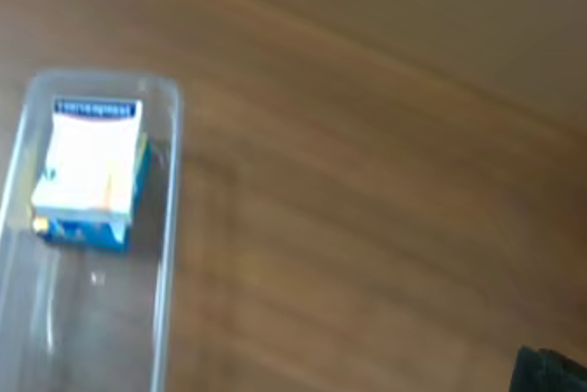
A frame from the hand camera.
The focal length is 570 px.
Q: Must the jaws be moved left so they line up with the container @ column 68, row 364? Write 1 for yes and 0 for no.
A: 1
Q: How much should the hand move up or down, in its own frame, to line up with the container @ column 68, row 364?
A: 28.3 centimeters down
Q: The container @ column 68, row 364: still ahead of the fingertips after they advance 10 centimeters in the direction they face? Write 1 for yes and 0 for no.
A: 1
